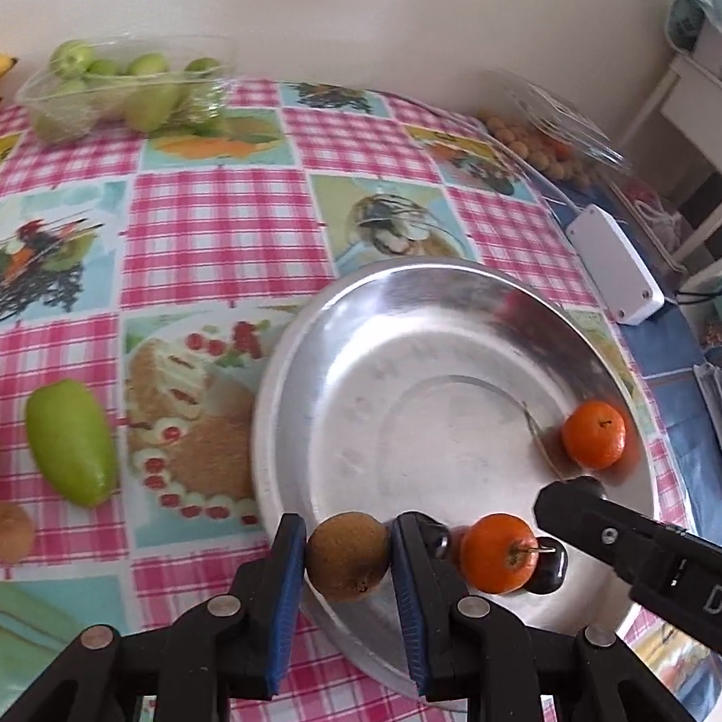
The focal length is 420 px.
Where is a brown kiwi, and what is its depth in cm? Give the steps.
Pixel: (348, 547)
Edge pixels: (347, 512), (347, 601)
Size in the image = 601 - 512 = 89 px
Real size ~ 2.6 cm
Depth = focal length * real size / size in the image = 420 * 2.6 / 89 = 12.3 cm
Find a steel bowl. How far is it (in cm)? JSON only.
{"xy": [398, 388], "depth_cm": 22.2}
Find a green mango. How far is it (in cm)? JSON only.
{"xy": [73, 447], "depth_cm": 13.8}
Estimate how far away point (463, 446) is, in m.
0.219
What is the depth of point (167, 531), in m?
0.163
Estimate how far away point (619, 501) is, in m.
0.218
